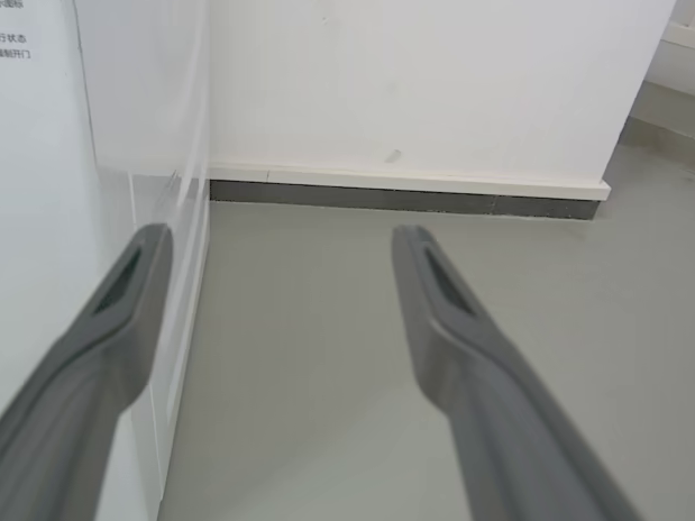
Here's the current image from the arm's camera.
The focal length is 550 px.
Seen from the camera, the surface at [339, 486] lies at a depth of 23.4in.
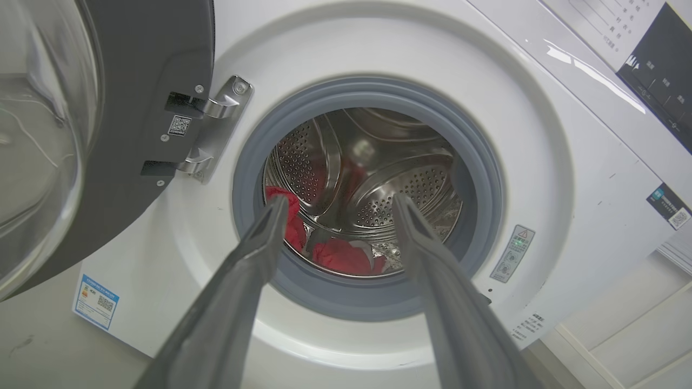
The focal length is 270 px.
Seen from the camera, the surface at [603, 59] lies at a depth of 9.7in.
